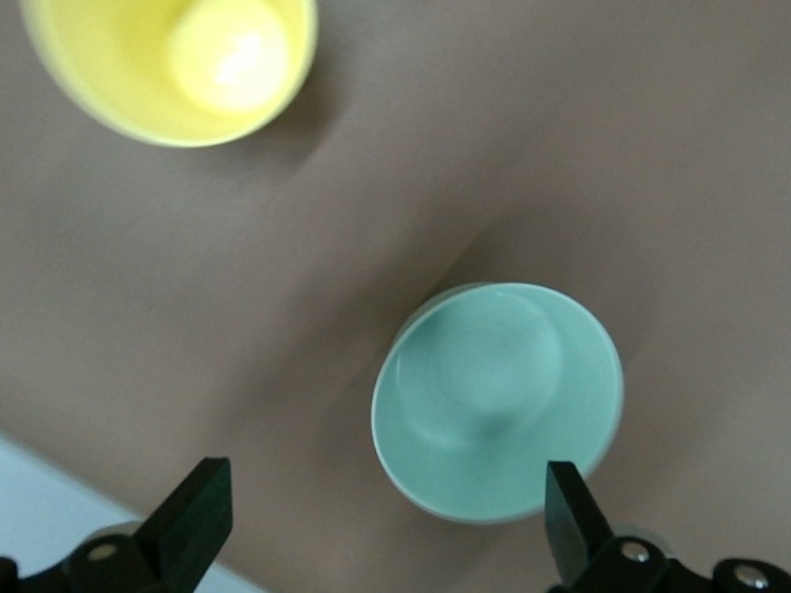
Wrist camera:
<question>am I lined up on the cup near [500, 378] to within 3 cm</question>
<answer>No</answer>
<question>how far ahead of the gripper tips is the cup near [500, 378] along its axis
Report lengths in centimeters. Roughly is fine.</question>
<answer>Something like 11 cm.</answer>
